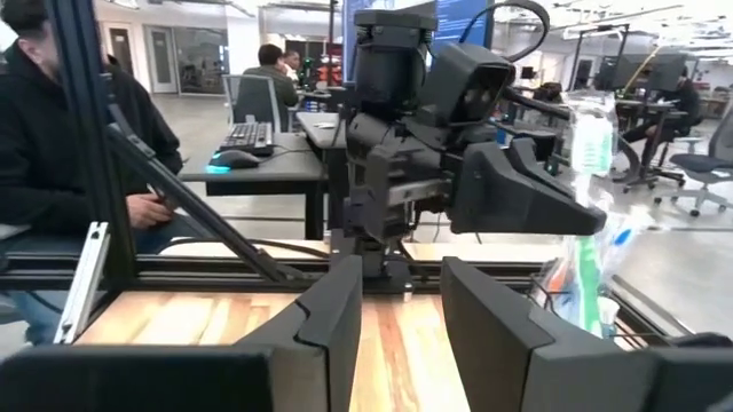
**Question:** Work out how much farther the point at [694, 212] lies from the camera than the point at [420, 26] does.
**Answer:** About 332.8 centimetres

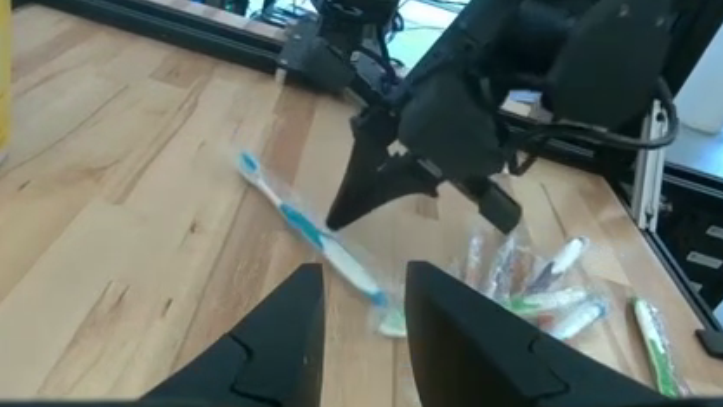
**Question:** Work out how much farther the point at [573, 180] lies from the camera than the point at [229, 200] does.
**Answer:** About 24.7 centimetres

